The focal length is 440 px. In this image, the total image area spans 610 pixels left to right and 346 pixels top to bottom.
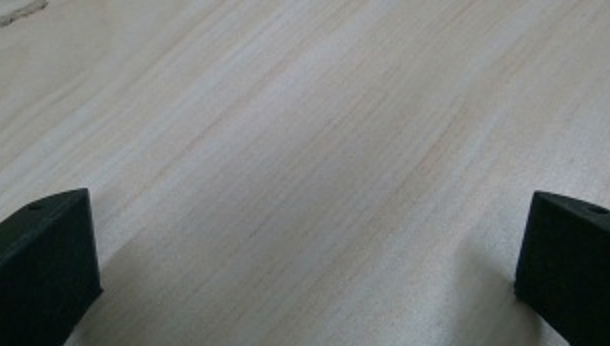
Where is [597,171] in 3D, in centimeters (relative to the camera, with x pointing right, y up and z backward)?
(7.5, 0.1, -11.8)

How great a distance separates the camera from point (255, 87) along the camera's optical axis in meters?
0.122

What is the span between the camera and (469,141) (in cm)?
11.9

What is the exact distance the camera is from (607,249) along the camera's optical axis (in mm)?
72

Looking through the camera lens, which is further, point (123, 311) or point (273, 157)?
point (273, 157)

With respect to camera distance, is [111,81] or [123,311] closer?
[123,311]

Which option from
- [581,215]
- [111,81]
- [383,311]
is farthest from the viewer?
[111,81]

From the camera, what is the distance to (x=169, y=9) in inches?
5.27

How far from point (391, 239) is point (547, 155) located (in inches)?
1.95

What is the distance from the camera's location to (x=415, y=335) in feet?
0.313

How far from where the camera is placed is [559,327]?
8.0 cm

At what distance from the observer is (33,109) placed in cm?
11.4

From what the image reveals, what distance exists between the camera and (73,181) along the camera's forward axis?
105 mm

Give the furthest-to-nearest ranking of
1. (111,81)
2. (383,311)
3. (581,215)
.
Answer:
(111,81)
(383,311)
(581,215)

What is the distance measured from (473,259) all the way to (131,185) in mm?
84

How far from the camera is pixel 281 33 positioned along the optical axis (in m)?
0.132

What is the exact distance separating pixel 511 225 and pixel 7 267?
10.5 cm

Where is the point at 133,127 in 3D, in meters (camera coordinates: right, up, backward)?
(-0.046, 0.012, -0.114)

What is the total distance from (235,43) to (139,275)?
7.3 centimetres

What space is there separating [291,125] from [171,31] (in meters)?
0.049

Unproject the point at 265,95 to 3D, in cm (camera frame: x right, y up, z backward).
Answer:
(-1.1, 2.2, -12.1)

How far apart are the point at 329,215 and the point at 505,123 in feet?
0.185

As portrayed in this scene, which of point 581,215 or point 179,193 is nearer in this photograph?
point 581,215
